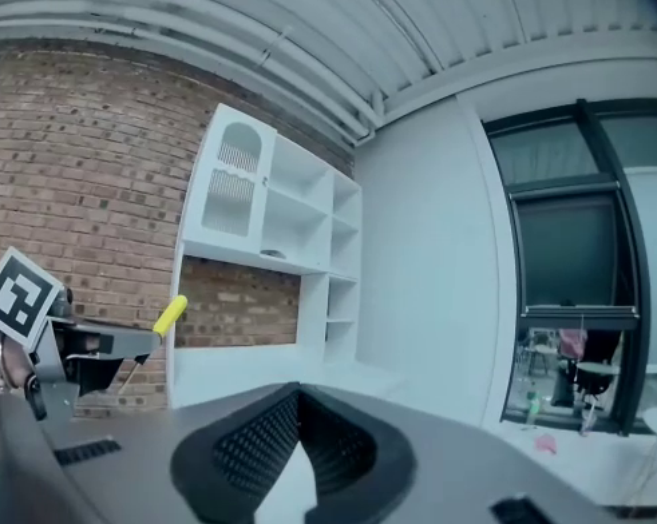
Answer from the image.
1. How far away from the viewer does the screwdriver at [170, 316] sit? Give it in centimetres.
20.5 centimetres
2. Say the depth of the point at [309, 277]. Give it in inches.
44.2 inches
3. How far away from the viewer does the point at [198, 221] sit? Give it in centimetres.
61.0 centimetres
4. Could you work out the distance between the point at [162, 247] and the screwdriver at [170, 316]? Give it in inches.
30.1 inches
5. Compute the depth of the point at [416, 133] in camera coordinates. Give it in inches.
56.4 inches
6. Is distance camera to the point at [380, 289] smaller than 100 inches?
Yep
